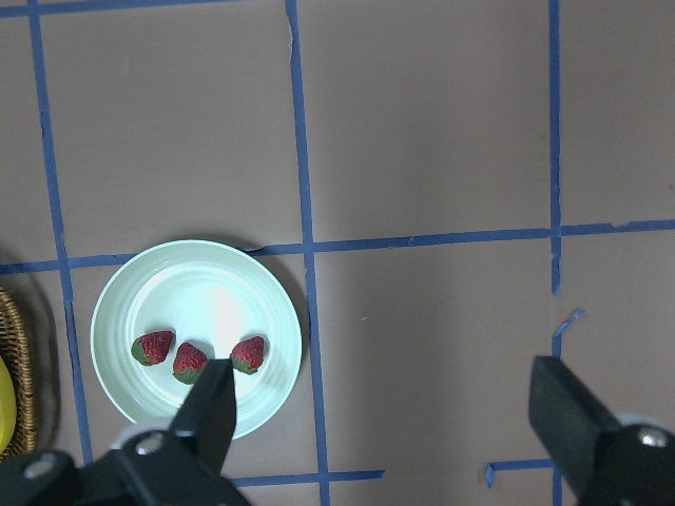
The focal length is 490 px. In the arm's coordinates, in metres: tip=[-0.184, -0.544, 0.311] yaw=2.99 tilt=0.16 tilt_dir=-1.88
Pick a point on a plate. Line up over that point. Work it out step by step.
Plate: pixel (205, 290)
Spot straight below the gripper: (357, 275)
Gap right in the image ≈ -0.146 m
Gap up in the image ≈ -0.011 m
Image right, in the arm's axes = (cos(yaw), sin(yaw)) = (cos(2.99), sin(2.99)) = (-0.989, 0.151)
Image up, in the arm's axes = (-sin(yaw), cos(yaw)) = (-0.151, -0.989)
Move = gap right × image right + gap up × image up = -0.146 × (-0.989, 0.151) + (-0.011) × (-0.151, -0.989) = (0.146, -0.011) m
New position = tip + move = (-0.184, -0.544) + (0.146, -0.011) = (-0.038, -0.555) m
Length of the move = √(0.146² + (-0.011)²) = 0.146 m
Lined up to begin with (within 0.02 m)? 0.146 ≥ 0.02, so no
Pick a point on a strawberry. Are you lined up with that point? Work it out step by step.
Strawberry: pixel (151, 347)
Spot straight below the gripper: (357, 275)
Gap right in the image ≈ -0.191 m
Gap up in the image ≈ -0.061 m
Image right, in the arm's axes = (cos(yaw), sin(yaw)) = (cos(2.99), sin(2.99)) = (-0.989, 0.151)
Image up, in the arm's axes = (-sin(yaw), cos(yaw)) = (-0.151, -0.989)
Move = gap right × image right + gap up × image up = -0.191 × (-0.989, 0.151) + (-0.061) × (-0.151, -0.989) = (0.198, 0.031) m
New position = tip + move = (-0.184, -0.544) + (0.198, 0.031) = (0.014, -0.513) m
Length of the move = √(0.198² + 0.031²) = 0.200 m
Lined up (within 0.02 m)? 0.200 ≥ 0.02, so no
